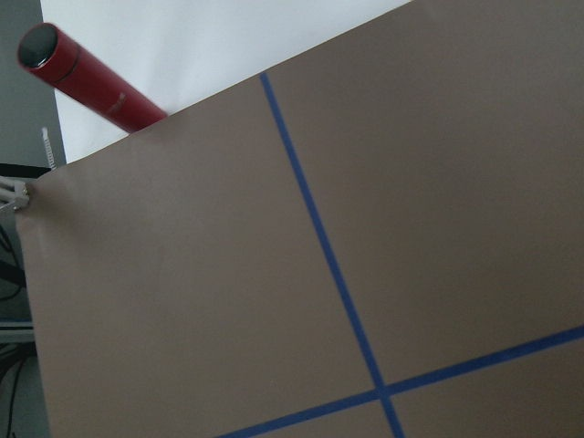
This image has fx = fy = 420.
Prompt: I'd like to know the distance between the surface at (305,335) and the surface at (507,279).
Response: 19.9 cm

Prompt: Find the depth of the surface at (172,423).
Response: 45.1 cm

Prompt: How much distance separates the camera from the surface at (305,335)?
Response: 43.0 cm

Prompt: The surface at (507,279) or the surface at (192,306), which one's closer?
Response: the surface at (507,279)

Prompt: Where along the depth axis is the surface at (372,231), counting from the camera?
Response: 43.3 cm

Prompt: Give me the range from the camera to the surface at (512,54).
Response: 43.7 cm

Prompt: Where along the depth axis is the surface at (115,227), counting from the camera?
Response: 51.7 cm

